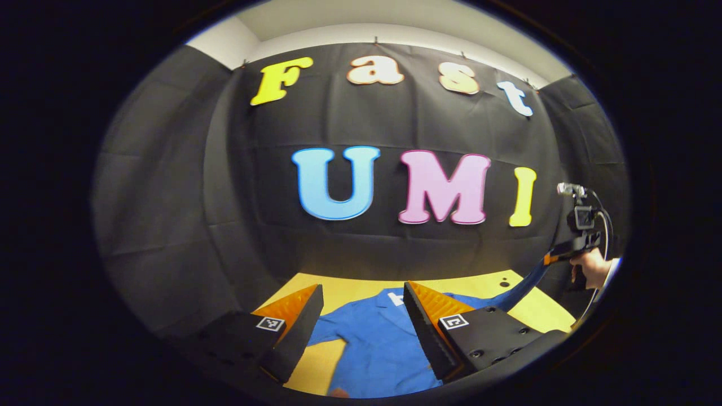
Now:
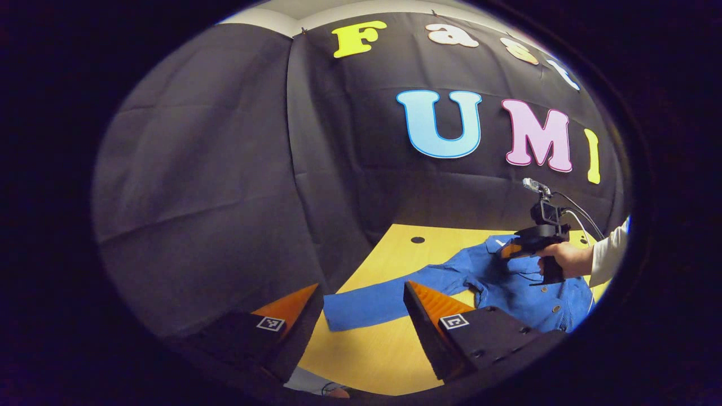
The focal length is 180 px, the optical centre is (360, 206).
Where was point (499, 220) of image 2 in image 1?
[398, 272]
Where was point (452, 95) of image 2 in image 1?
[347, 152]
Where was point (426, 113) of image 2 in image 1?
[318, 174]
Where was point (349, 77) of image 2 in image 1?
[258, 129]
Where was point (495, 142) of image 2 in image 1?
[390, 200]
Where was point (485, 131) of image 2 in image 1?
[380, 189]
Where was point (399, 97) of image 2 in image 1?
[295, 156]
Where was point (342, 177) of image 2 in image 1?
[249, 229]
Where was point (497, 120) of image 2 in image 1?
[395, 176]
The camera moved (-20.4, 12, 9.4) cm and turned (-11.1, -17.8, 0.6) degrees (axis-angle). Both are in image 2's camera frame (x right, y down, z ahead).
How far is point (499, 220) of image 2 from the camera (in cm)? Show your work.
In image 1: (398, 272)
Lens distortion: too large to triangulate
Depth by eye ≈ 60.7 cm
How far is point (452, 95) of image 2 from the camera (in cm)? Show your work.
In image 1: (347, 152)
Lens distortion: too large to triangulate
Depth by eye ≈ 48.9 cm
